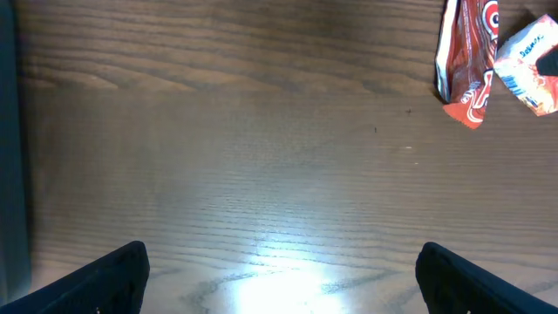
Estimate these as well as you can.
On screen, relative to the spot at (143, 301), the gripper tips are higher.
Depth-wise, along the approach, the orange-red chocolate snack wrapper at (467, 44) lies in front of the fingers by 9 in.
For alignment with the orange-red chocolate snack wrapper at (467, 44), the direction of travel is right.
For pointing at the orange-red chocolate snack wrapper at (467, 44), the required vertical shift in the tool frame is up.
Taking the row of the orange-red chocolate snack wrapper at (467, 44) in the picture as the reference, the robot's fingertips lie below it.
